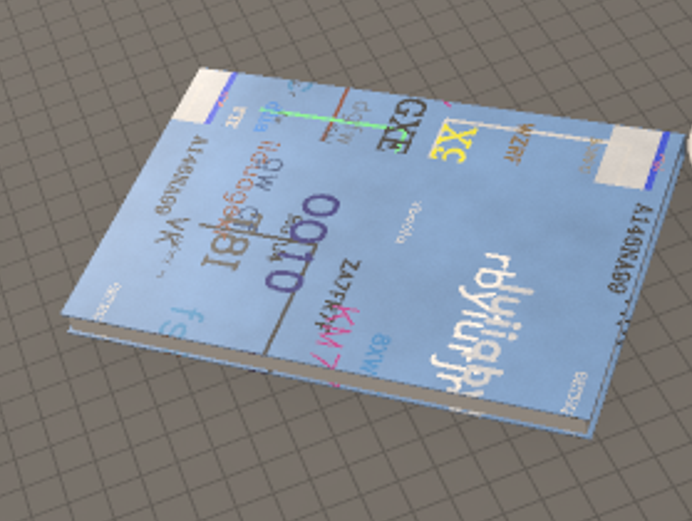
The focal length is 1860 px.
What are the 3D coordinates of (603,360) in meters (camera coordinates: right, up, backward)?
(0.097, -0.038, -0.709)

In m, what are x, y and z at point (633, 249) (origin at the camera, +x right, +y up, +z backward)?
(0.113, 0.004, -0.744)

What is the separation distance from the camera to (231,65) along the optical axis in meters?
0.872

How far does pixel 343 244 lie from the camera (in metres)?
0.768

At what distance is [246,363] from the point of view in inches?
29.41

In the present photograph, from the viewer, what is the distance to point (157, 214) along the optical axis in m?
0.795

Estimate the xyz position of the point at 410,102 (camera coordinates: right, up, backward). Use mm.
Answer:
(28, 69, -819)

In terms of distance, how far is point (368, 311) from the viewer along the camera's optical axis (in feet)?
2.435

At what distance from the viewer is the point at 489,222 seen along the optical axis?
76.5 cm

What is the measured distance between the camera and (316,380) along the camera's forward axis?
73.8 centimetres

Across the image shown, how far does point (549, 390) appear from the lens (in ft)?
2.309

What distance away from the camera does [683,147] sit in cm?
78.7
